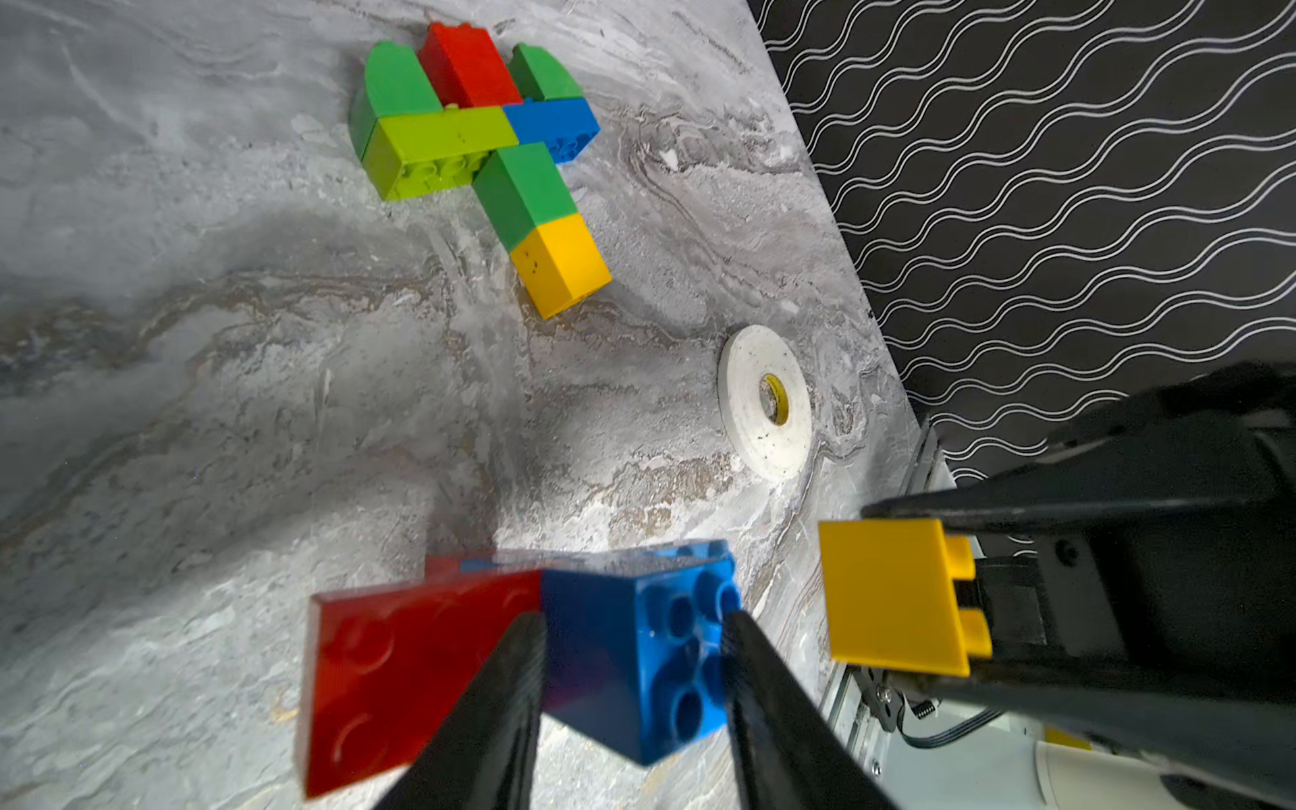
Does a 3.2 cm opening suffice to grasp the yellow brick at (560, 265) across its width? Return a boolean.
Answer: false
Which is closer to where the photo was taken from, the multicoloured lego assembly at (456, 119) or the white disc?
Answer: The nearer one is the multicoloured lego assembly.
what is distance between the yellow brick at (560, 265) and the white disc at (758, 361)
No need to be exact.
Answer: Around 20 cm, point to point.
